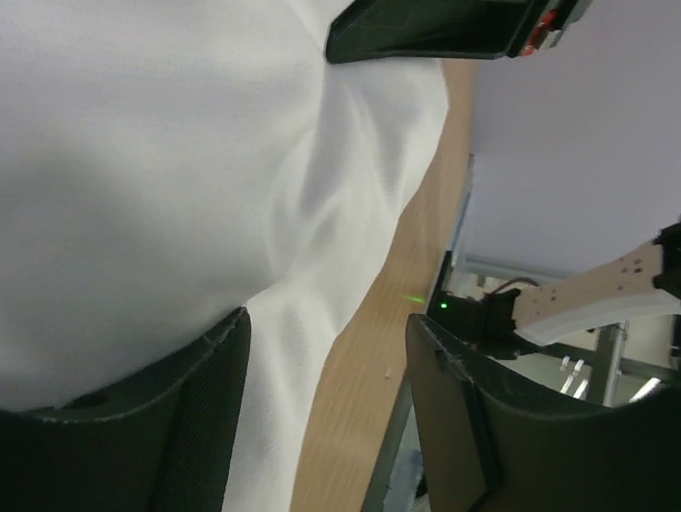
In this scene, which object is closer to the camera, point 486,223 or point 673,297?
point 673,297

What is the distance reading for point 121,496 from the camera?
0.061m

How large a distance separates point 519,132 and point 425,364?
690 mm

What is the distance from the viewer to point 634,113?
2.041ft

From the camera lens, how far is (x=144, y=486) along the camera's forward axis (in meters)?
0.065

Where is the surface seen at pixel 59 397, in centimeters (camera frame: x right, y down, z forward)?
(-6.6, 3.3, 10.2)

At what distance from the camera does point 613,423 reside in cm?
4.3

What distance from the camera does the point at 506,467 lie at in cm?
6.5

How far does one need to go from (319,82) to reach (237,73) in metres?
0.046

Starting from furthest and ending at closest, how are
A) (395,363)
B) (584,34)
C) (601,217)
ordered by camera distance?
1. (601,217)
2. (584,34)
3. (395,363)

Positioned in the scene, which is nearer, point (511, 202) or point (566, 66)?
point (566, 66)

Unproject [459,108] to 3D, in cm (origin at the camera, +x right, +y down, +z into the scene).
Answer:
(15.1, -18.6, 55.7)

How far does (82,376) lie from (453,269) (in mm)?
709

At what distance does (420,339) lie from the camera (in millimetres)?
125

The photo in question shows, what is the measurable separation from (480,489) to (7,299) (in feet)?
0.316

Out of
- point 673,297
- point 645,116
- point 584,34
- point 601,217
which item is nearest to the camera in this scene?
point 673,297

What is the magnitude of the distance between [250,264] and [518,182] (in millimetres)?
749

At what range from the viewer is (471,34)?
0.182 metres

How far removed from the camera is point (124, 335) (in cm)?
11.3

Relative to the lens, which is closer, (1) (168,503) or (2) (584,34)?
(1) (168,503)

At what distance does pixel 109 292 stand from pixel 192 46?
0.066 m

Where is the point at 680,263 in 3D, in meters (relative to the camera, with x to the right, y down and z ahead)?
(0.302, 0.006, 0.386)

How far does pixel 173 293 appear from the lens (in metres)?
0.121
